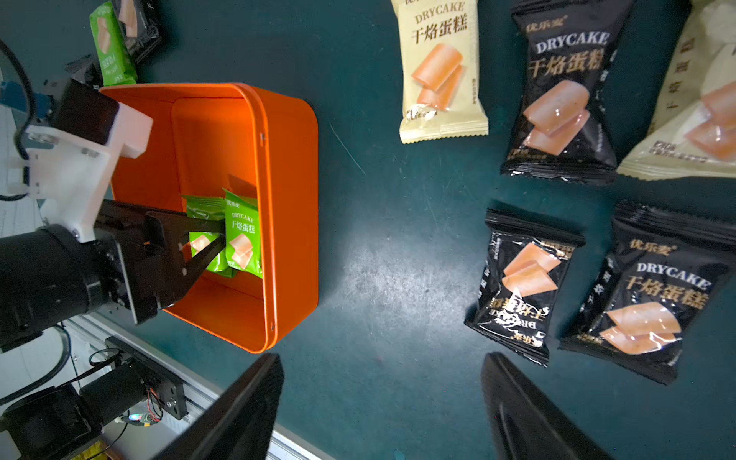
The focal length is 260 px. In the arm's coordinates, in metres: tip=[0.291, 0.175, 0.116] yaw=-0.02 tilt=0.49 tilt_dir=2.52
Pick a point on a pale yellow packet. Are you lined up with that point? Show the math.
Pale yellow packet: at (438, 27)
Going straight down, the gripper lands at: (439, 272)
Gap right in the image ≈ -0.005 m
Gap up in the image ≈ 0.144 m
Image right, in the arm's axes = (cos(yaw), sin(yaw)) = (cos(-0.02), sin(-0.02)) = (1.000, -0.020)
Image up, in the arm's axes = (-sin(yaw), cos(yaw)) = (0.020, 1.000)
Move = gap right * image right + gap up * image up = -0.005 * (1.000, -0.020) + 0.144 * (0.020, 1.000) = (-0.002, 0.144) m
Target = tip + move = (0.291, 0.175) + (-0.002, 0.144) = (0.289, 0.319) m
Length of the move = sqrt((-0.002)^2 + 0.144^2) = 0.144 m
Lined up (within 0.02 m)? 0.144 >= 0.02, so no
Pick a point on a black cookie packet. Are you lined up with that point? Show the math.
Black cookie packet: at (530, 250)
Going straight down, the gripper lands at: (439, 272)
Gap right in the image ≈ 0.054 m
Gap up in the image ≈ 0.027 m
Image right, in the arm's axes = (cos(yaw), sin(yaw)) = (cos(-0.02), sin(-0.02)) = (1.000, -0.020)
Image up, in the arm's axes = (-sin(yaw), cos(yaw)) = (0.020, 1.000)
Move = gap right * image right + gap up * image up = 0.054 * (1.000, -0.020) + 0.027 * (0.020, 1.000) = (0.055, 0.026) m
Target = tip + move = (0.291, 0.175) + (0.055, 0.026) = (0.346, 0.201) m
Length of the move = sqrt(0.055^2 + 0.026^2) = 0.061 m
Lined up (within 0.02 m)? 0.061 >= 0.02, so no
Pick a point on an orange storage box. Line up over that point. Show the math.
Orange storage box: at (234, 135)
Going straight down, the gripper lands at: (439, 272)
Gap right in the image ≈ -0.197 m
Gap up in the image ≈ 0.099 m
Image right, in the arm's axes = (cos(yaw), sin(yaw)) = (cos(-0.02), sin(-0.02)) = (1.000, -0.020)
Image up, in the arm's axes = (-sin(yaw), cos(yaw)) = (0.020, 1.000)
Move = gap right * image right + gap up * image up = -0.197 * (1.000, -0.020) + 0.099 * (0.020, 1.000) = (-0.195, 0.103) m
Target = tip + move = (0.291, 0.175) + (-0.195, 0.103) = (0.096, 0.278) m
Length of the move = sqrt((-0.195)^2 + 0.103^2) = 0.221 m
Lined up before moving (within 0.02 m)? 0.221 >= 0.02, so no
